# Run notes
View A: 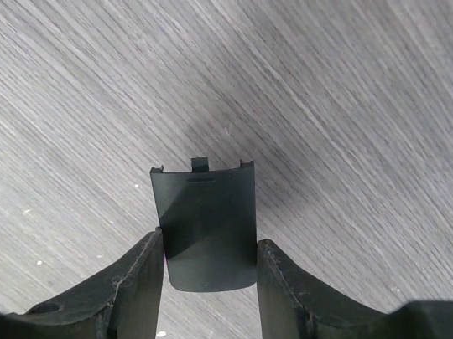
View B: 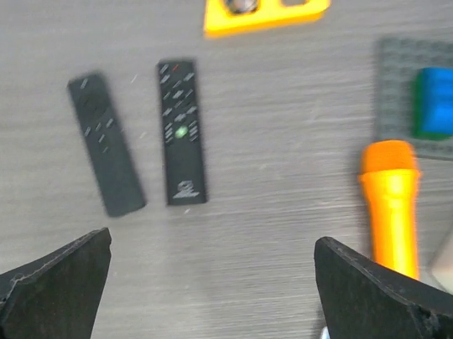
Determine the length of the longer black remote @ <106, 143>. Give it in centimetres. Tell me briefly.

Based on the photo, the length of the longer black remote @ <106, 143> is estimated at 15.0cm.

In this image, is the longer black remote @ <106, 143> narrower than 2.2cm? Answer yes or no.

no

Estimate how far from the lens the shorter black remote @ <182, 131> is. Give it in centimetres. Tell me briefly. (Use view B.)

The shorter black remote @ <182, 131> is at a depth of 35.8cm.

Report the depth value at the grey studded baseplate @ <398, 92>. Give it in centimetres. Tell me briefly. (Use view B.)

The camera is separated from the grey studded baseplate @ <398, 92> by 36.8cm.

